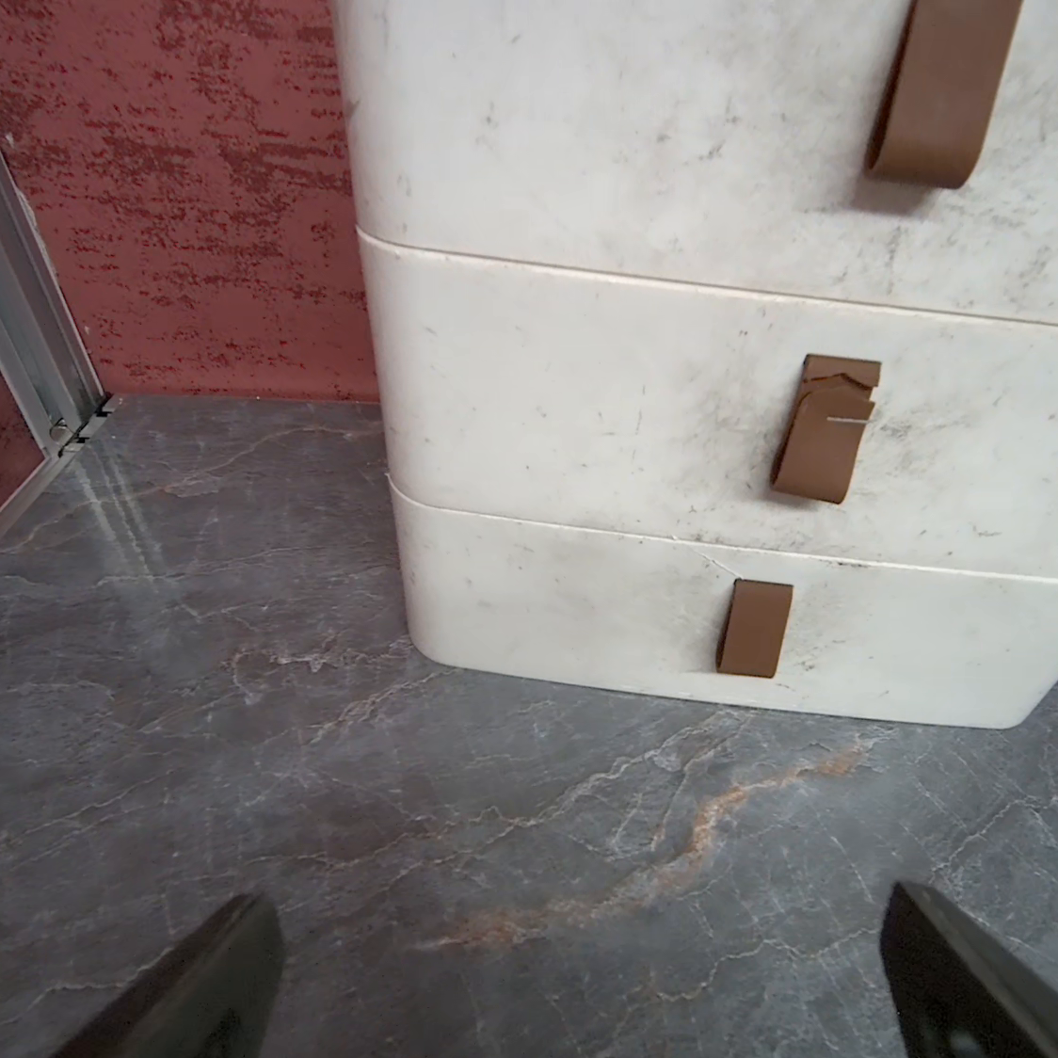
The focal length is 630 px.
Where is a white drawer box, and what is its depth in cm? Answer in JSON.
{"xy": [580, 397], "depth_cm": 18.4}
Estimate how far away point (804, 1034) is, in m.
0.180
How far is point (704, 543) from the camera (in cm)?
21.2
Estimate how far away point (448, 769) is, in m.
0.231
